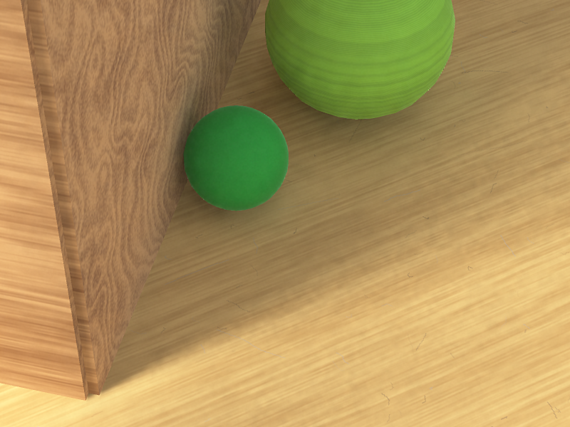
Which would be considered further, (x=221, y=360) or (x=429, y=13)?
(x=429, y=13)

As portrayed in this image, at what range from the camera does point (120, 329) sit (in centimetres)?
53.3

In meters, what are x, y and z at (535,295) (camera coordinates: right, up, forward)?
(0.098, -0.032, 0.554)

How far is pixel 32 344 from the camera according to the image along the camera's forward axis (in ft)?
1.642

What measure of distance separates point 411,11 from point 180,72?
98 millimetres

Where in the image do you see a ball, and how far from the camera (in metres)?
(236, 158), 0.554 metres

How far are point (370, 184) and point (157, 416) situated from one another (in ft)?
0.476

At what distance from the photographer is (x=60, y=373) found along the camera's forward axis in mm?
509

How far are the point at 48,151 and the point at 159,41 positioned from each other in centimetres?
9.9

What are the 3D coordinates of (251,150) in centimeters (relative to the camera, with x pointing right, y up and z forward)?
(-1.3, 2.5, 55.5)

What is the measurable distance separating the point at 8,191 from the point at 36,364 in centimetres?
9.0

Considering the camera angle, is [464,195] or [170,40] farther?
[464,195]

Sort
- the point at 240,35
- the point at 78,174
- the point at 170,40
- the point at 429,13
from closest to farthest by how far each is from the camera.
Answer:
1. the point at 78,174
2. the point at 170,40
3. the point at 429,13
4. the point at 240,35

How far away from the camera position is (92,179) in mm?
464

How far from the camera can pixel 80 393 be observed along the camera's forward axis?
516mm

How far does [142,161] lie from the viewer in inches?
20.53

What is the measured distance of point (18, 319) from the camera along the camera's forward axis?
1.613ft

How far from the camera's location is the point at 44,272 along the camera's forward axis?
469 mm
